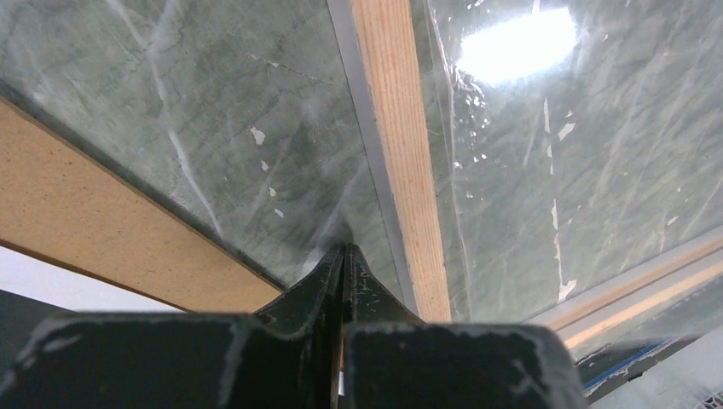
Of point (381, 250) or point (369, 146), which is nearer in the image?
point (369, 146)

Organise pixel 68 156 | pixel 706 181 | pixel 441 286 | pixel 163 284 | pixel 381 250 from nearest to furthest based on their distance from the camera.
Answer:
pixel 68 156 → pixel 163 284 → pixel 381 250 → pixel 441 286 → pixel 706 181

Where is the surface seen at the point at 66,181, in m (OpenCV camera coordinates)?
(-0.080, -0.007, 0.098)

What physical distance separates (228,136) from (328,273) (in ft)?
0.167

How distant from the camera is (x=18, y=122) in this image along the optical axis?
88mm

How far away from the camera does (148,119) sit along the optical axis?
101mm

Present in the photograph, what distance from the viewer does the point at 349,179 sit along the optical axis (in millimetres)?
134

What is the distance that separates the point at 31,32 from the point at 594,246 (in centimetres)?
26.3

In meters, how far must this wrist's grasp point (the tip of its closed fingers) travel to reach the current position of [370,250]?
0.013

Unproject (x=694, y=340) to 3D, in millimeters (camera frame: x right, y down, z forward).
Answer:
(360, 144, 393)

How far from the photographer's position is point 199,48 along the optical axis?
0.096m

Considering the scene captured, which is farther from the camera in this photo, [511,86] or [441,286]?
[441,286]

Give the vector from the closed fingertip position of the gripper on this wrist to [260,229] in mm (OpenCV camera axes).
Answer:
(-30, -9, -16)

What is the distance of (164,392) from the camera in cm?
3.0

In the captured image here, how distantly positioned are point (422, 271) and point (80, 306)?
0.440 feet

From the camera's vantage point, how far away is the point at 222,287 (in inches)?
5.37

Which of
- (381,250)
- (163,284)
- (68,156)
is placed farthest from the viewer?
(381,250)

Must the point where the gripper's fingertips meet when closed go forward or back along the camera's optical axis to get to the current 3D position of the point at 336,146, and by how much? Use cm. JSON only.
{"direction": "back", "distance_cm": 2.4}

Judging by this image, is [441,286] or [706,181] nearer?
[441,286]

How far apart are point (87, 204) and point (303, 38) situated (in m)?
0.077

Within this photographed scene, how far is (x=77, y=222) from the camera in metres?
0.105

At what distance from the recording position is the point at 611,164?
0.596ft

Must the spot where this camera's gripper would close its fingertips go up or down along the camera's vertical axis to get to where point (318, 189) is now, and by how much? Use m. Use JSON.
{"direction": "up", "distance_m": 0.024}

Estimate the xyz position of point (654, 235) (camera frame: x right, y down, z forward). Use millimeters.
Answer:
(193, 19, 238)

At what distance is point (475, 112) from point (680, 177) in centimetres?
16.1

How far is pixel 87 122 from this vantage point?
0.316ft

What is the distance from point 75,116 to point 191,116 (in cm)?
2.8
